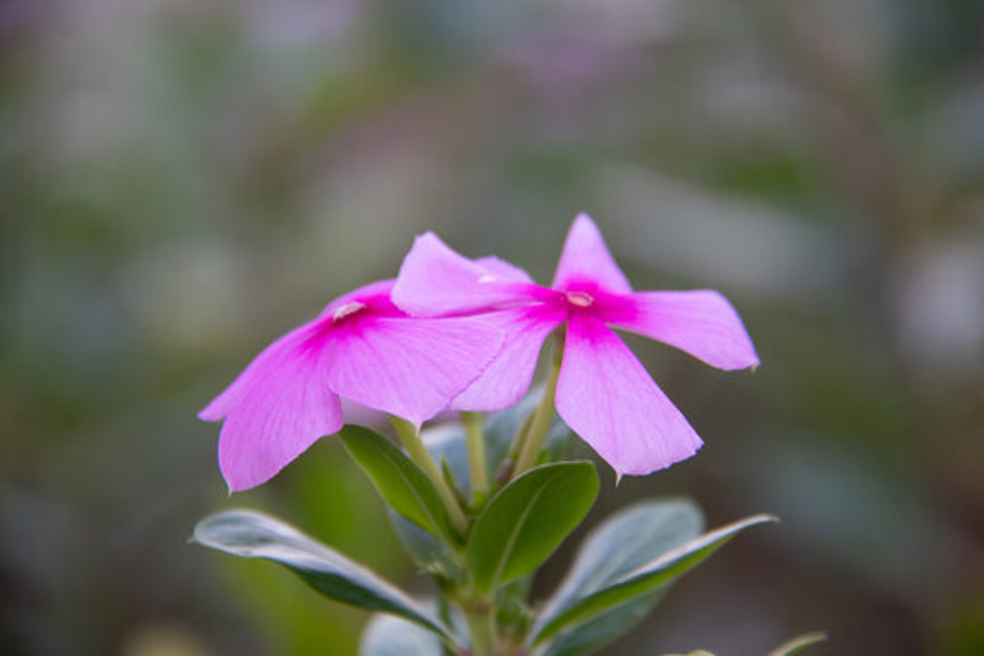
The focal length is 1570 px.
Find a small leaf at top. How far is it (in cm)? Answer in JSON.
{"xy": [529, 522], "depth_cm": 17.8}
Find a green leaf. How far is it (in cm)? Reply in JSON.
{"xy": [308, 563], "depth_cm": 17.5}
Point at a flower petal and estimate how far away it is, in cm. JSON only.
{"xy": [410, 361], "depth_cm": 16.7}
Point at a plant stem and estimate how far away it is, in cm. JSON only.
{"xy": [540, 418], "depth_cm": 18.3}
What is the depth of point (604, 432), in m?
0.162
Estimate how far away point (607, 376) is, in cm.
16.8
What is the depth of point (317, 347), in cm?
17.7
